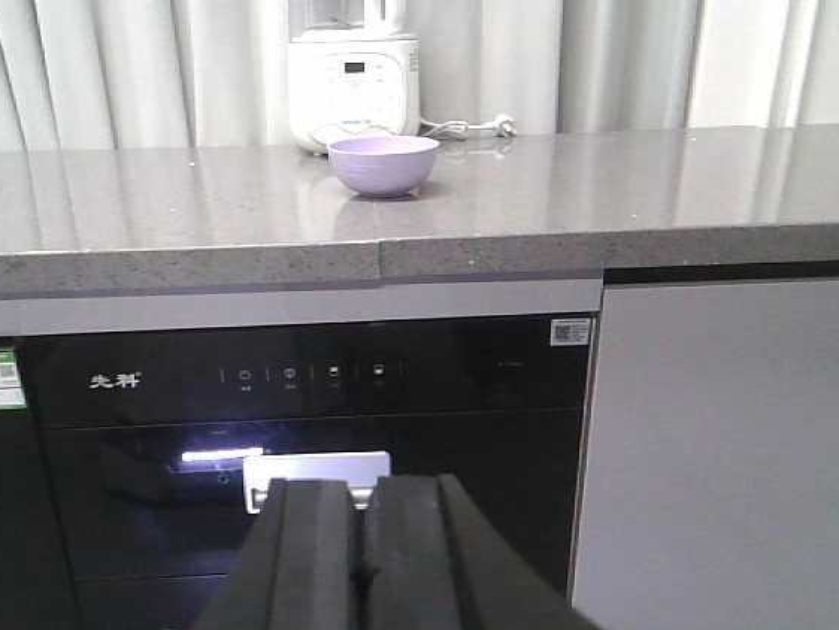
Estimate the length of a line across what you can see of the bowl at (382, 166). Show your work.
True span ≈ 11.4 cm
Endpoints: (333, 166), (432, 166)
Span in pixels = 432 − 333 = 99 px
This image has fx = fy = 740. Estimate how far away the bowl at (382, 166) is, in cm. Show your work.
Depth = focal length × true span / span in pixels = 740 × 11.4 / 99 = 85.2 cm
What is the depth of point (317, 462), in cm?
82.1
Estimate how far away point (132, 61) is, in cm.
126.4
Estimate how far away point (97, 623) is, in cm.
90.3
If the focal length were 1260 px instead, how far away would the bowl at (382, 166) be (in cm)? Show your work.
Depth = focal length × true span / span in pixels = 1260 × 11.4 / 99 = 145.1 cm
